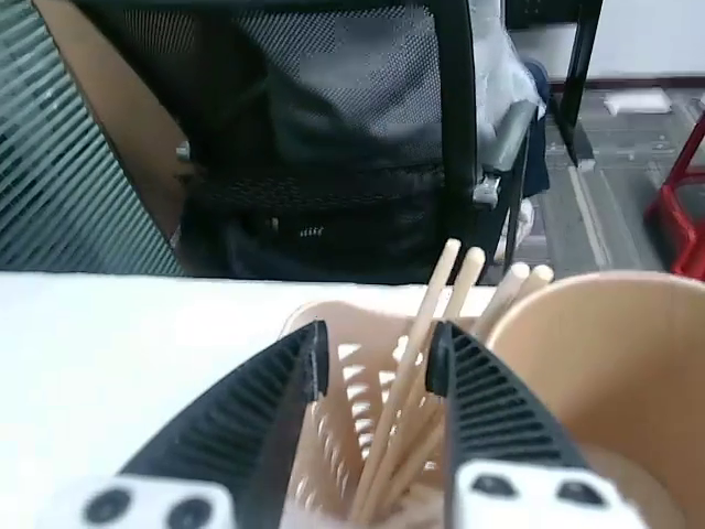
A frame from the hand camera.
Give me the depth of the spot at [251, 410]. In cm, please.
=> Estimated at 9.7 cm.
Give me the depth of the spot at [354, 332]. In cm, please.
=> Estimated at 19.4 cm.
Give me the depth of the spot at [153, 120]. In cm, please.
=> Estimated at 106.2 cm.
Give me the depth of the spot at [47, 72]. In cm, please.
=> Estimated at 85.2 cm.
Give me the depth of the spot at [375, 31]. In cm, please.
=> Estimated at 49.1 cm.
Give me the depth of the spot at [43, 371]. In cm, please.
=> Estimated at 37.8 cm.
